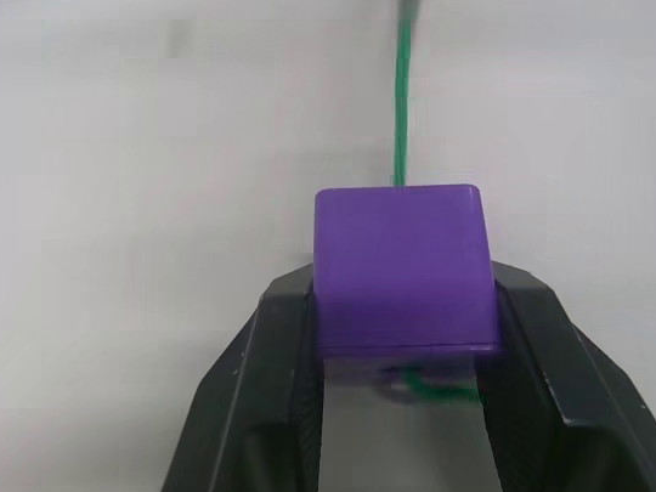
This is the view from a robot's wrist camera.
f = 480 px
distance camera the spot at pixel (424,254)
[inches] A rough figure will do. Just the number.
3
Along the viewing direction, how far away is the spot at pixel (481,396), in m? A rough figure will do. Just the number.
0.09
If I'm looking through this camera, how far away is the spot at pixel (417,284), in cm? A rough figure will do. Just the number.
7
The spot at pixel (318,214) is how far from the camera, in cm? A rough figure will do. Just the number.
8
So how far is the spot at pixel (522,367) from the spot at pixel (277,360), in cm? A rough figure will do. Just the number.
3
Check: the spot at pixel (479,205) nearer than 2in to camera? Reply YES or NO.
NO
